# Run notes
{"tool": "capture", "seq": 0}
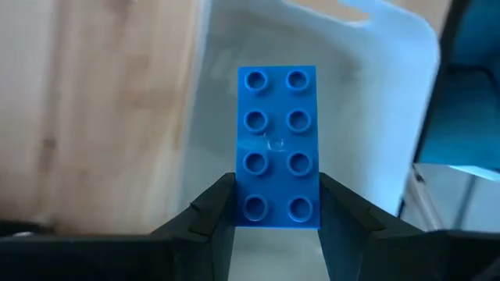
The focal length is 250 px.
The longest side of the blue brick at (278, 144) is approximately 0.061 m.
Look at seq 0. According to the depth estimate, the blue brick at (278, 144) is 0.095 m from the camera.
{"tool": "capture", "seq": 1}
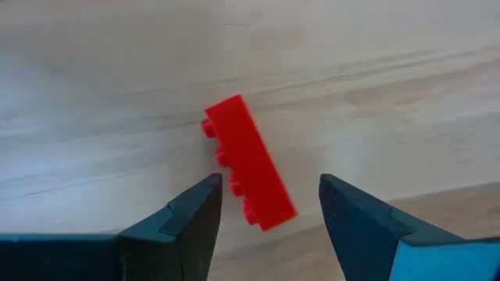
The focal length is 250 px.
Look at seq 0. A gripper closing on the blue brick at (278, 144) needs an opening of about 0.030 m.
